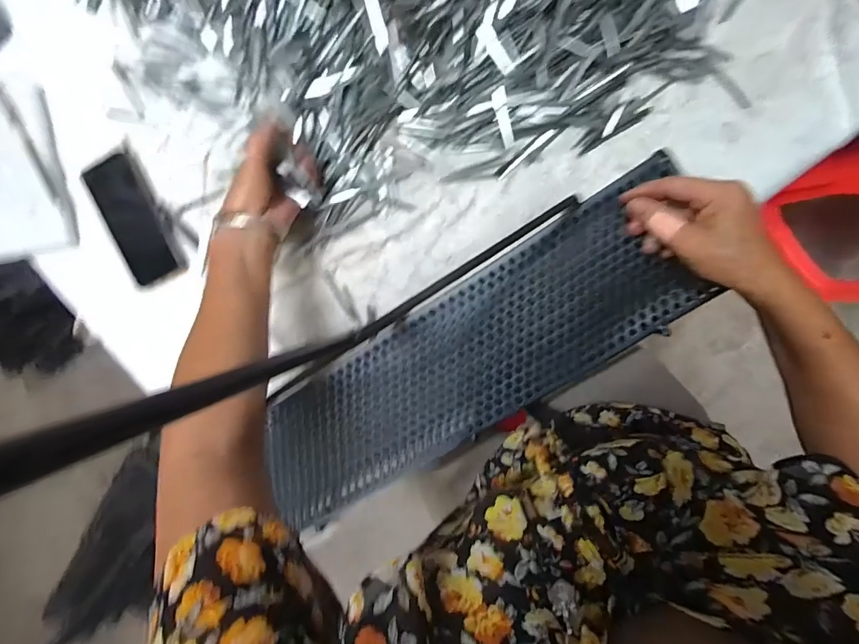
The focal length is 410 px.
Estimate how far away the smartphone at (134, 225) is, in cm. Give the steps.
Edges: (105, 156), (168, 278)
True size parallel to the image plane ≈ 16.8 cm
Size in the image = √((168 − 105)² + (278 − 156)²) = 137 px
Depth = focal length × true size ÷ size in the image = 410 × 16.8 ÷ 137 = 50.3 cm
